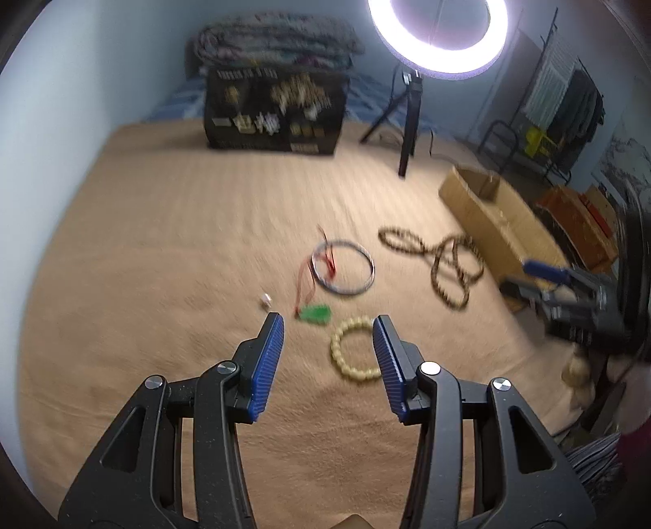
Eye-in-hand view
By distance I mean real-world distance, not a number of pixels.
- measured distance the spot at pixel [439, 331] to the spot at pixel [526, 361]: 15.9 cm
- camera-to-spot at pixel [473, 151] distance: 168.9 cm
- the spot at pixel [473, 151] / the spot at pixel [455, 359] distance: 206.7 cm
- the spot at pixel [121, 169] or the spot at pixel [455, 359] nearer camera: the spot at pixel [455, 359]
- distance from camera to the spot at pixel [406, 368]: 7.8 cm
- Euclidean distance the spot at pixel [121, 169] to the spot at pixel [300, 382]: 43.0 cm
